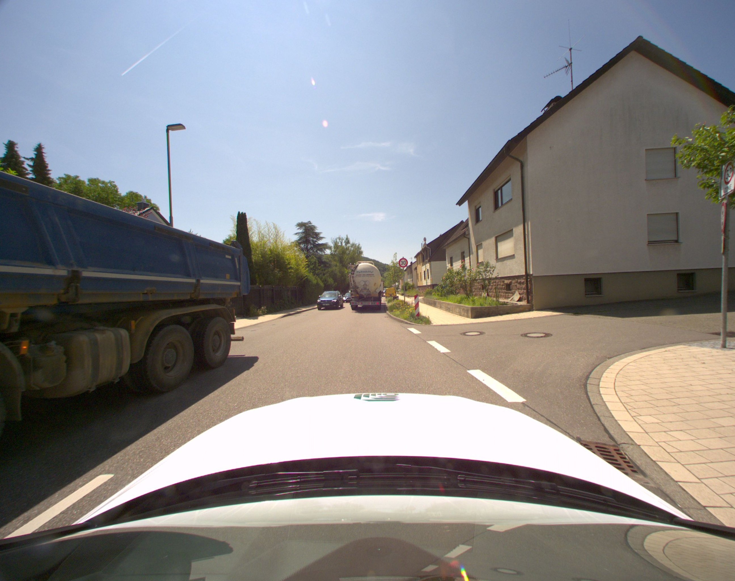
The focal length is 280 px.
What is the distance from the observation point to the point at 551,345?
21.0 ft

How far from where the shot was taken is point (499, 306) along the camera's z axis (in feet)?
40.1

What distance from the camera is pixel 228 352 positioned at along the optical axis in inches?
246

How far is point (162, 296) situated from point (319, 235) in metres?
55.9

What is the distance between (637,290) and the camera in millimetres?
11761

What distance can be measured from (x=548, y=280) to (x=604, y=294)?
2.39 m

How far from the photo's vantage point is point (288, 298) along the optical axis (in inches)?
956

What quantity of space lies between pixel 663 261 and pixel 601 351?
10.2m

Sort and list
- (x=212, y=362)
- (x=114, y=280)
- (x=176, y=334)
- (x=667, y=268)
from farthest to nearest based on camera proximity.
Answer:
(x=667, y=268), (x=212, y=362), (x=176, y=334), (x=114, y=280)

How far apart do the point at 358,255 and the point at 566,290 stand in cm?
5711

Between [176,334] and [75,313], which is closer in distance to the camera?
[75,313]

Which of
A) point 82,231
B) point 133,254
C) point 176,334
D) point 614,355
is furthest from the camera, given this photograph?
point 614,355

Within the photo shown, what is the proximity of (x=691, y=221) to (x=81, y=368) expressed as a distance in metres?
19.1

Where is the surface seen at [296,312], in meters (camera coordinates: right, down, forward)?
(-5.64, 1.74, 20.32)

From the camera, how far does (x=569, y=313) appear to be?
423 inches

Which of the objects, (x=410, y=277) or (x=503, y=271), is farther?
(x=410, y=277)

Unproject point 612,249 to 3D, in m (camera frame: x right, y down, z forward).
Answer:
(10.28, -1.68, 11.81)

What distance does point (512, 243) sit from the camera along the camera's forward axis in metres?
14.0

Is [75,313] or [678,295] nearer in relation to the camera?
[75,313]

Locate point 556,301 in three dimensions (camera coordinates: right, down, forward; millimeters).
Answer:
(8009, 554, 11965)

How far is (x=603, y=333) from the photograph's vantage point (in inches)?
274

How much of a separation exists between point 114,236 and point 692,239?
18.7 metres

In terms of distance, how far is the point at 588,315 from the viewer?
32.4 ft
